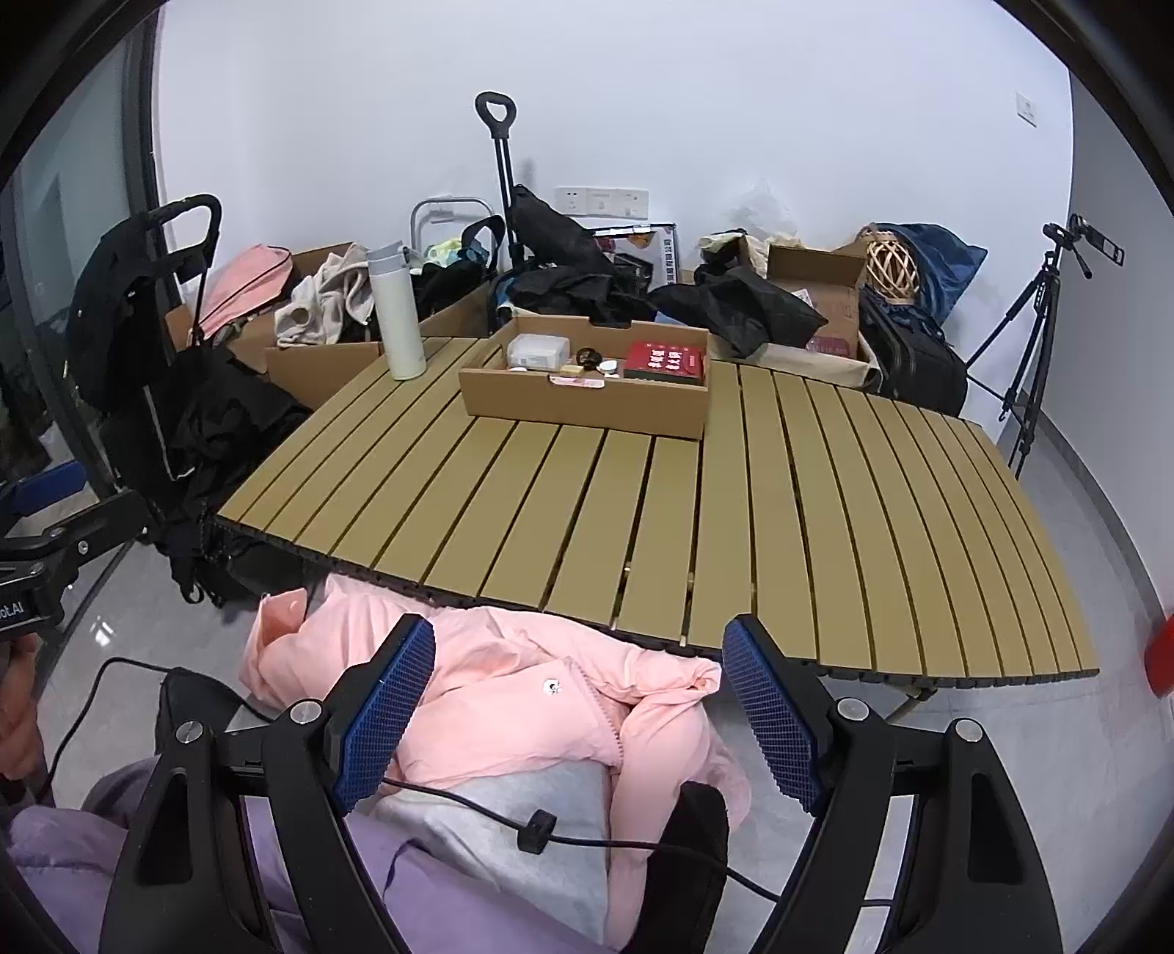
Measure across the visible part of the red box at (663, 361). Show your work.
Actual span ≈ 11.1 cm
Opposite edges: (626, 358), (703, 366)
Apparent span = √((703 − 626)² + (366 − 358)²) = 77 px
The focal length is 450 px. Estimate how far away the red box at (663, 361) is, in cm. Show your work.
Depth = focal length × actual span / apparent span = 450 × 11.1 / 77 = 64.9 cm
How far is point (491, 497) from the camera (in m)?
0.470
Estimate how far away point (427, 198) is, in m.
1.098
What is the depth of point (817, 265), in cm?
69.7
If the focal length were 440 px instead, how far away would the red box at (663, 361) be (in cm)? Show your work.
Depth = focal length × actual span / apparent span = 440 × 11.1 / 77 = 63.4 cm
